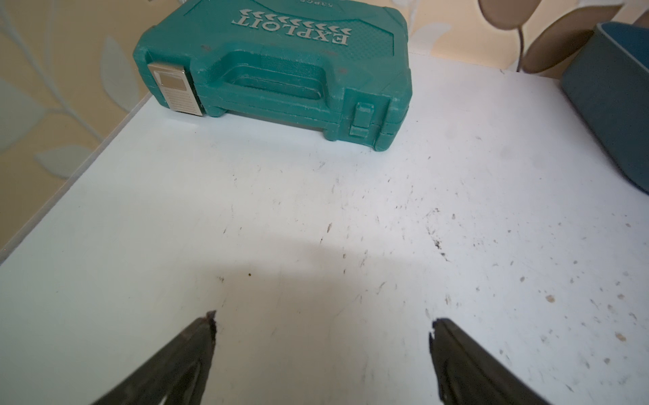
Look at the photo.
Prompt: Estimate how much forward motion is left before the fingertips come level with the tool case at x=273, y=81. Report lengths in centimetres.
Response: 18.4

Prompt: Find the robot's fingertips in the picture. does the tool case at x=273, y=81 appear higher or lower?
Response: higher

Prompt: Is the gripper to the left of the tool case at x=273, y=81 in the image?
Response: no

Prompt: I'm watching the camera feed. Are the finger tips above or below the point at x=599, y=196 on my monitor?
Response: below

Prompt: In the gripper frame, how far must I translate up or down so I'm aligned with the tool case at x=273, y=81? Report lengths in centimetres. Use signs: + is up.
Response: +8.5

